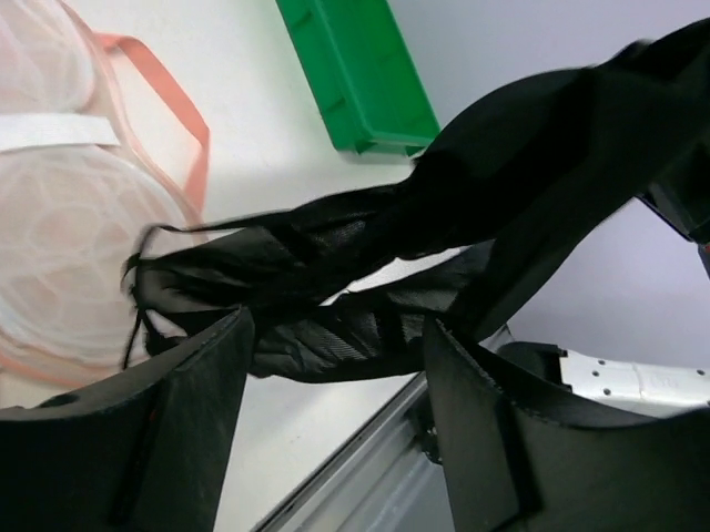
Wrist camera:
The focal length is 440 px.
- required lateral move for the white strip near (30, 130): Left.
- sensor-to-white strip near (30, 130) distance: 28.5 centimeters.
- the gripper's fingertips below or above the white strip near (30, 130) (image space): Below.
